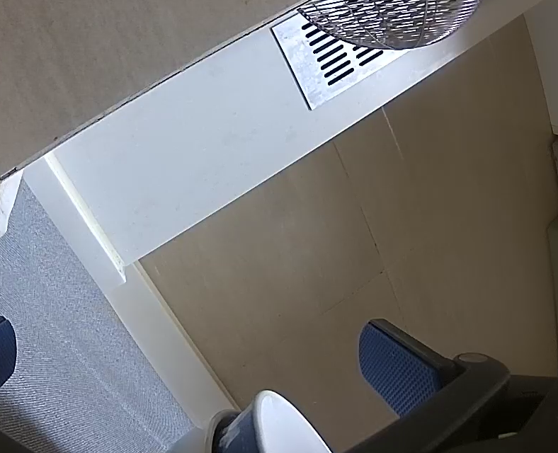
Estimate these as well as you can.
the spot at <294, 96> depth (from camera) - 644 mm.
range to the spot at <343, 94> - 674 mm.
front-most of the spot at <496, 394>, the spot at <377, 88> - The spot at <496, 394>.
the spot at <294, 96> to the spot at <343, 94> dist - 71 mm.
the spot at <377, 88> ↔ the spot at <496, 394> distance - 648 mm.
